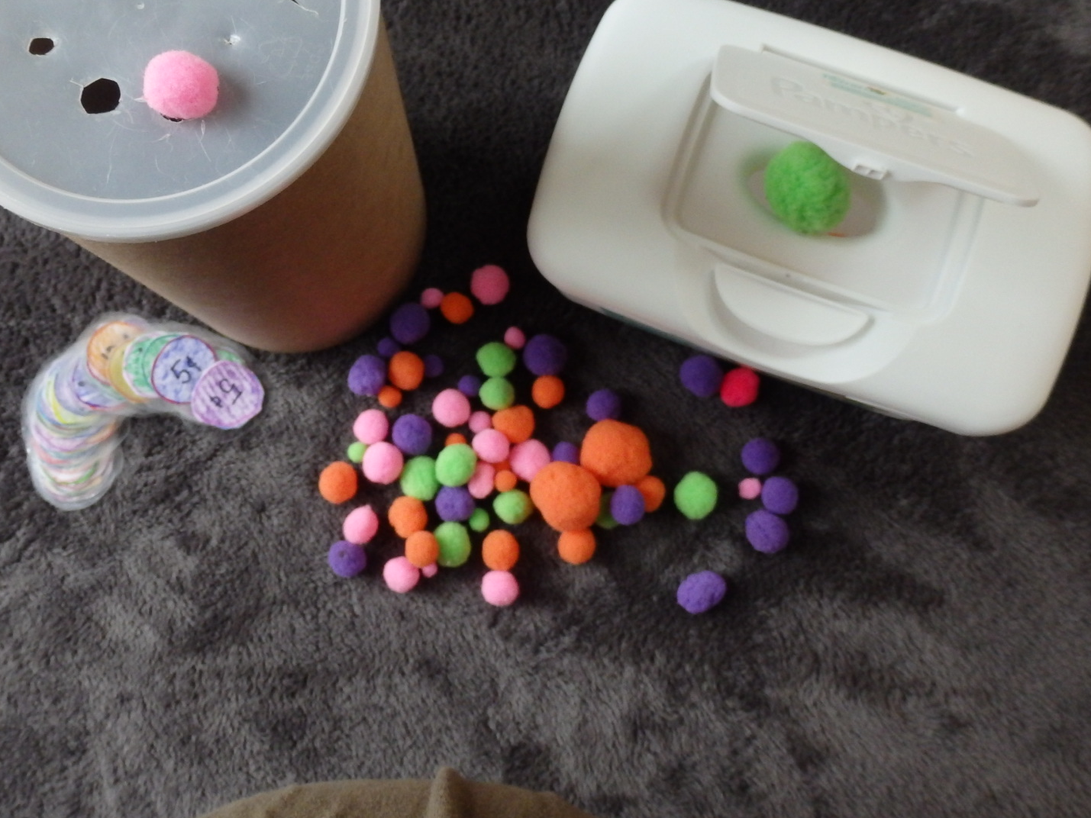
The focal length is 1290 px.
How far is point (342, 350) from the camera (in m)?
0.56
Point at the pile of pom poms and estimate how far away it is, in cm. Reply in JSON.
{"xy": [480, 451], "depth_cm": 53.1}
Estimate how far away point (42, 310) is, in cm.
56.9
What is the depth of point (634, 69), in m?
0.47
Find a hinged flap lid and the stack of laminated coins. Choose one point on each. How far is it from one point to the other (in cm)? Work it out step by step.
Hinged flap lid: at (869, 124), depth ≈ 40.9 cm
Stack of laminated coins: at (124, 391), depth ≈ 54.5 cm
Difference across the image ≈ 28.8 cm
Depth difference = 54.5 - 40.9 = 13.6 cm
Total distance = sqrt(difference across the image^2 + depth difference^2) = sqrt(28.8^2 + 13.6^2) = 31.8 cm
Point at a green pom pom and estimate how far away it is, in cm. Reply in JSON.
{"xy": [807, 189], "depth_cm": 43.8}
